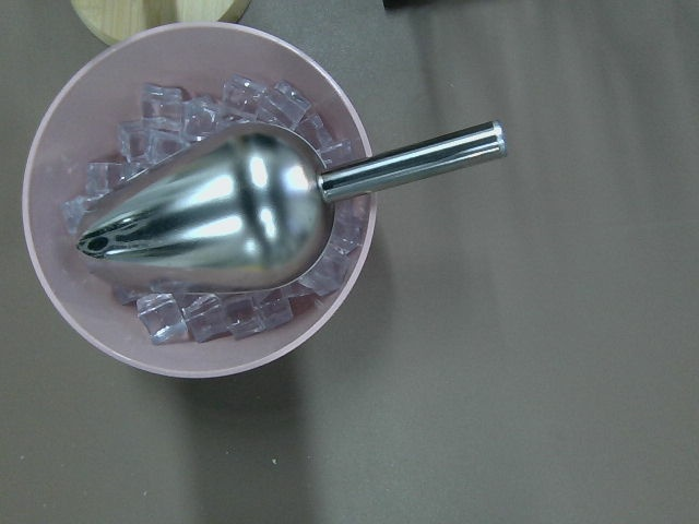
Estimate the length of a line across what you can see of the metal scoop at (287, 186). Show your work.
True span ≈ 7.8 cm
Edges: (256, 123), (321, 253)
Apparent span = √((321 − 256)² + (253 − 123)²) = 145 px
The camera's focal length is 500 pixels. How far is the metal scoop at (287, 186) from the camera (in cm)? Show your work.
Distance from the camera = focal length × true span / apparent span = 500 × 7.8 / 145 = 26.9 cm
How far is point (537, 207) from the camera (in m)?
0.367
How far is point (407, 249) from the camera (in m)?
0.370
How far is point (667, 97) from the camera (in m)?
0.366
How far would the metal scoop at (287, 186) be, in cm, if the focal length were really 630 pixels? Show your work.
Distance from the camera = focal length × true span / apparent span = 630 × 7.8 / 145 = 33.9 cm
